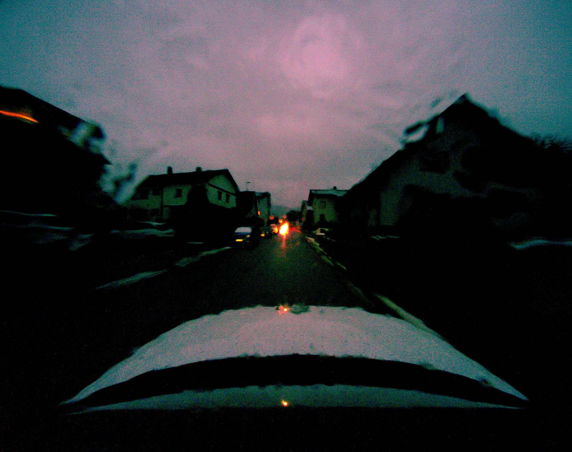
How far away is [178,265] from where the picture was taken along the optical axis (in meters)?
8.63

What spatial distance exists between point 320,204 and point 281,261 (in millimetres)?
37434

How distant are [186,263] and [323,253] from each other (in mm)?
6515

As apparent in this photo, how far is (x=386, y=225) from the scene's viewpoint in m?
14.1

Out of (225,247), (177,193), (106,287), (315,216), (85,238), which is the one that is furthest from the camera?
(315,216)

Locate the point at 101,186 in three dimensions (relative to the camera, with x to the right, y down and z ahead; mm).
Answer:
(-13646, -2725, 15527)

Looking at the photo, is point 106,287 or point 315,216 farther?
point 315,216

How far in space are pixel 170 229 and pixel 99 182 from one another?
7355mm

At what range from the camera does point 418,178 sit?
14.3m

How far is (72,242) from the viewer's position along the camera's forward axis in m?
7.91

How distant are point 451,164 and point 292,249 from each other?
11977 millimetres

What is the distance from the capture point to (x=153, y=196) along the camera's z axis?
2865cm

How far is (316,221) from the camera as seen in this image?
45298mm

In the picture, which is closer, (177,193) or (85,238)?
(85,238)

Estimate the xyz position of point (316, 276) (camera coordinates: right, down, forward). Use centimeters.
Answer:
(81, 156, 657)

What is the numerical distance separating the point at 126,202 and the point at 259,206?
2920 cm

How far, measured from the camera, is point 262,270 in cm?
736

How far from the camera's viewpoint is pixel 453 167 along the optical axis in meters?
14.3

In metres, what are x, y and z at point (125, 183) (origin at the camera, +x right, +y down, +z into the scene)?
(-22.51, -5.56, 29.33)

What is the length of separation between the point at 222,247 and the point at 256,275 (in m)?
9.03

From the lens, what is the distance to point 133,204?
96.0 ft

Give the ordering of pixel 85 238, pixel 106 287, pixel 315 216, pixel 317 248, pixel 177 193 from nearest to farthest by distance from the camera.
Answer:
pixel 106 287 → pixel 85 238 → pixel 317 248 → pixel 177 193 → pixel 315 216

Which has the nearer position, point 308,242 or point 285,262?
point 285,262
